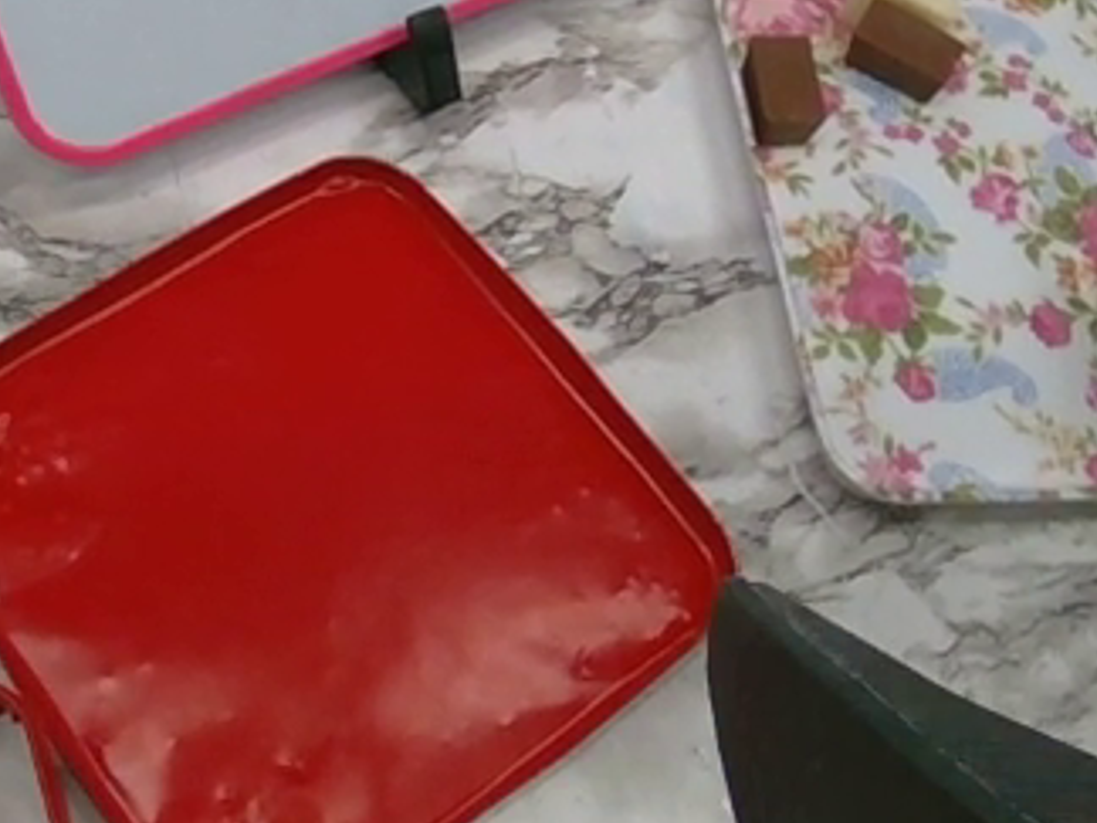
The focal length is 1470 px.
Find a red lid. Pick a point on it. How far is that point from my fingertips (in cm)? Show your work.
Where the fingertips would meet: pixel (266, 614), depth ~ 14.9 cm
Red lid: pixel (330, 553), depth ~ 41.3 cm
Forward = object depth - fingertip depth = 41.3 - 14.9 = 26.4 cm
Right of the fingertips ~ 0.5 cm
Down from the fingertips ~ 1.6 cm
Straight-line distance = sqrt(forward**2 + right**2 + down**2) = sqrt(26.4**2 + 0.5**2 + 1.6**2) = 26.5 cm
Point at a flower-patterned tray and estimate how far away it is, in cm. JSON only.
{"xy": [949, 204], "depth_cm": 48.7}
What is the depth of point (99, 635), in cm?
39.6
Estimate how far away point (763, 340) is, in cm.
46.1
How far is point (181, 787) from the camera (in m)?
0.381
